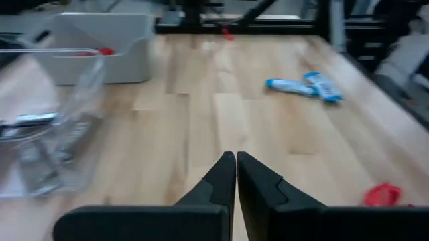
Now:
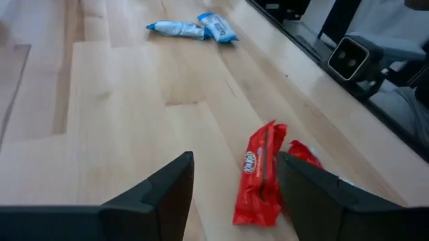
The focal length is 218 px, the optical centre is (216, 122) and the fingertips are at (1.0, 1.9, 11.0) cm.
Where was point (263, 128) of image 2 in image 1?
[379, 189]
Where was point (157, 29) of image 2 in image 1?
[274, 86]
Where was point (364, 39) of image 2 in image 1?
out of view
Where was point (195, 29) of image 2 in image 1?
[305, 88]
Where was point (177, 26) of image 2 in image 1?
[290, 85]
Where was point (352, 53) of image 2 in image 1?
out of view
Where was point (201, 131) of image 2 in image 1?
[319, 181]
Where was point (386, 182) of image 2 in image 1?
out of view
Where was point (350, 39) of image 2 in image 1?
out of view
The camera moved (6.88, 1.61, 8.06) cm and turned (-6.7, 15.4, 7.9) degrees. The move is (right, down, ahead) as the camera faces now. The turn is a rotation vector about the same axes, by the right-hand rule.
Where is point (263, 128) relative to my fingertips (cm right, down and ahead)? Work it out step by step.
In image 1: (379, 189)
Lens distortion: small
Without the rotation = (379, 189) rotated by (6.7, -15.4, -7.9) degrees = (304, 139)
Shift in x = 304 - 263 = 41 px
Pixels from centre = 304 - 216 = 88 px
Depth = (focal length * move right - pixels from centre * move ahead) / shift = (218 * 6.88 - 88 * 8.06) / 41 = (1499.84 - 709.28) / 41 = 790.56 / 41 = 19.3 cm
Right of the camera = (x - centre x) * depth / focal length = (263 - 216) * 19.3 / 218 = 4.2 cm
Down from the camera = (y - centre y) * depth / focal length = (128 - 122) * 19.3 / 218 = 0.5 cm
Offset = (right, down, depth) - fingertips = (4.2, 0.5, 19.3) - (1.0, 1.9, 11.0) = (3.2, -1.4, 8.3) cm
Is that point where the fingertips would close? no
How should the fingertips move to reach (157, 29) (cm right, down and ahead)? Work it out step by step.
In image 1: (274, 86)
Lens distortion: small
Without the rotation = (274, 86) rotated by (6.7, -15.4, -7.9) degrees = (208, 57)
Shift in x = 208 - 157 = 51 px
Pixels from centre = 208 - 216 = -8 px
Depth = (focal length * move right - pixels from centre * move ahead) / shift = (218 * 6.88 - (-8) * 8.06) / 51 = (1499.84 - (-64.48)) / 51 = 1564.32 / 51 = 30.7 cm
Right of the camera ~ -8.4 cm
Down from the camera ~ -13.2 cm
Offset = (right, down, depth) - fingertips = (-8.4, -13.2, 30.7) - (1.0, 1.9, 11.0) = (-9.4, -15.1, 19.7) cm
Is that point where the fingertips would close? no
